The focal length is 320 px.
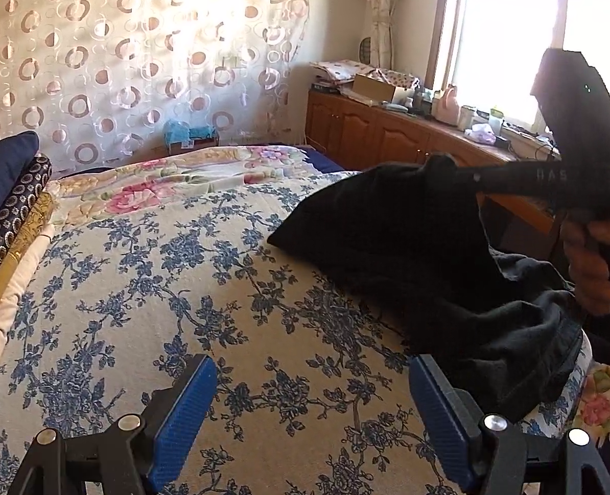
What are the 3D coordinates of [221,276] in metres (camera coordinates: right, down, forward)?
(-0.073, 0.025, 0.271)

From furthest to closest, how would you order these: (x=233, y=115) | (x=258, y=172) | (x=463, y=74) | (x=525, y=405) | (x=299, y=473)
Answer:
(x=233, y=115)
(x=463, y=74)
(x=258, y=172)
(x=525, y=405)
(x=299, y=473)

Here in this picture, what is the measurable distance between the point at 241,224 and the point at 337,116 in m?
1.748

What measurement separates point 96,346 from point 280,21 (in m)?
2.119

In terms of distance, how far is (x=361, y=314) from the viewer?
0.826ft

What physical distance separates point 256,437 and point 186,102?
1977 mm

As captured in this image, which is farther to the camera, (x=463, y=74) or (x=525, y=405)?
(x=463, y=74)

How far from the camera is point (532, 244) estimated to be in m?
1.297

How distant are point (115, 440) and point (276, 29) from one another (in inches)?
85.75

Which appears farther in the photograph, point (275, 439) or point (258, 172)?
point (258, 172)

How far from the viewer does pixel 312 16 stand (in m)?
1.719

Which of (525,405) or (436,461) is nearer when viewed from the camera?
(436,461)

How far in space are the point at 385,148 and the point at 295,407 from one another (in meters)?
1.631

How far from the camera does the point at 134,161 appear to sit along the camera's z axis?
172.9 centimetres

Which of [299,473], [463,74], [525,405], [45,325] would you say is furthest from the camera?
[463,74]

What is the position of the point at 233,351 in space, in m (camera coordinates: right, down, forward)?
(-0.050, 0.072, 0.208)

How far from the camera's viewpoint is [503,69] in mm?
1285

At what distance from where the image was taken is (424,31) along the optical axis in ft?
5.083

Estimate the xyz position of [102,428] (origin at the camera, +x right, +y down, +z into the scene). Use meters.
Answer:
(-0.127, 0.107, 0.141)

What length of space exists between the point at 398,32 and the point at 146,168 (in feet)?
5.816

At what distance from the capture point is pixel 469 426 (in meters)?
0.065

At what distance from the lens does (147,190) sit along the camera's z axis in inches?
39.69

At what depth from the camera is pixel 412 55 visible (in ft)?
5.537
